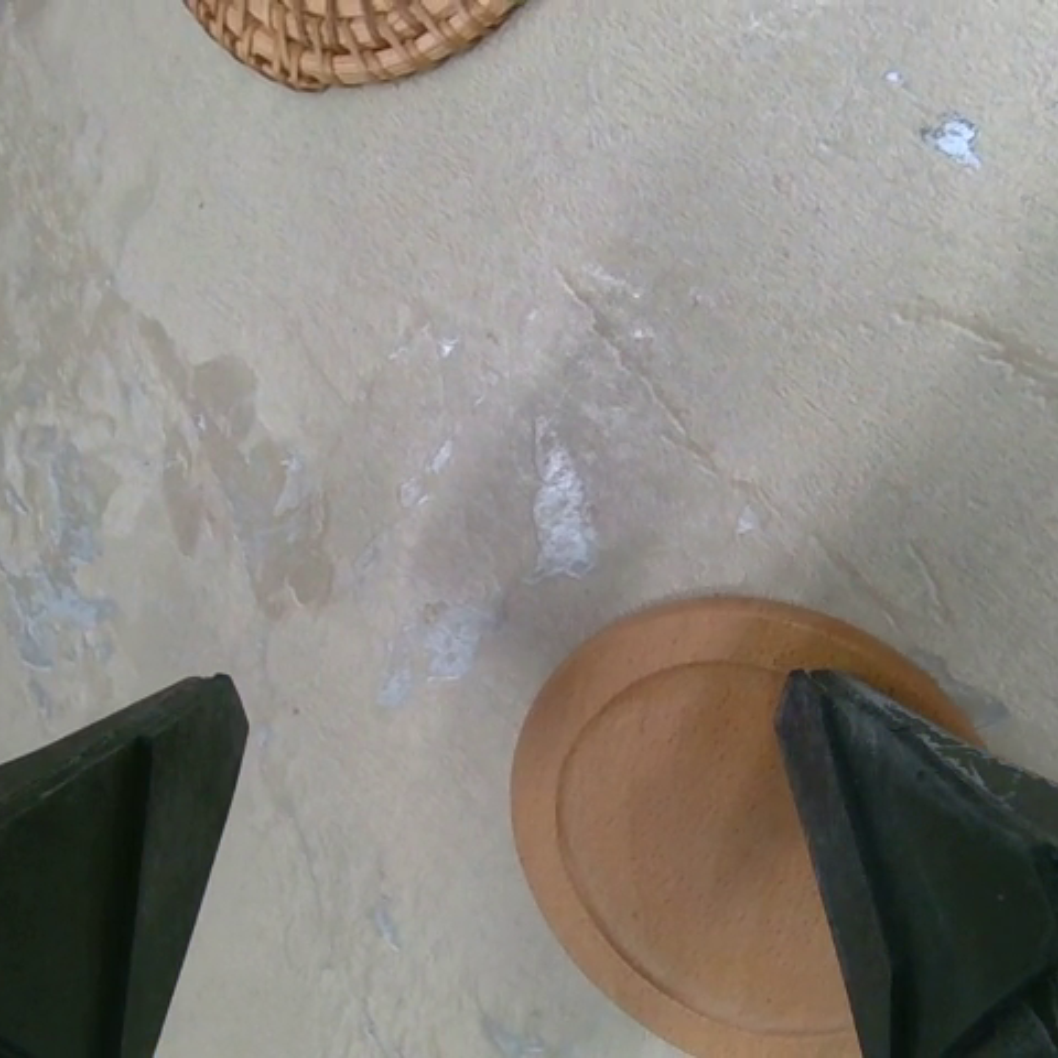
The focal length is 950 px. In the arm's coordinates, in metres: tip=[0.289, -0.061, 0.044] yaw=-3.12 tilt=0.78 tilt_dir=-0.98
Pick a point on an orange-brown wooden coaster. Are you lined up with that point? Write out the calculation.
Orange-brown wooden coaster: pixel (657, 836)
Where the gripper would land if lowered straight down: (597, 647)
Offset right in the picture ~ 0.013 m
Offset up in the picture ~ -0.034 m
Picture right, in the arm's axes = (cos(yaw), sin(yaw)) = (cos(-3.12), sin(-3.12)) = (-1.000, -0.022)
Picture up, in the arm's axes = (-sin(yaw), cos(yaw)) = (0.022, -1.000)
Move = offset right * picture right + offset up * picture up = 0.013 * (-1.000, -0.022) + (-0.034) * (0.022, -1.000) = (-0.014, 0.034) m
Goal = tip + move = (0.289, -0.061) + (-0.014, 0.034) = (0.275, -0.027) m
Distance to move = sqrt((-0.014)**2 + 0.034**2) = 0.037 m
Lined up (within 0.02 m)? 0.037 >= 0.02, so no
